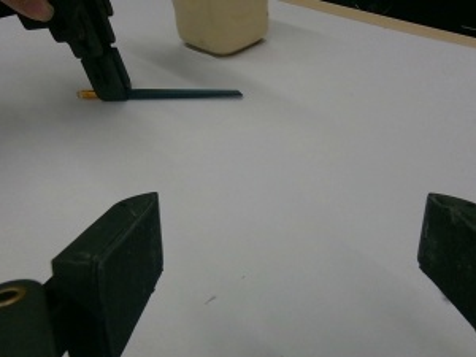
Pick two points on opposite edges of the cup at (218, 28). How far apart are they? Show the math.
Actual size: about 9.5 cm
Edges: (178, 28), (267, 28)
Size in the image = 267 - 178 = 89 px
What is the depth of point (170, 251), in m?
0.18
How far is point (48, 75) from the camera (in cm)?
34.2
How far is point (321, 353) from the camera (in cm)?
14.4
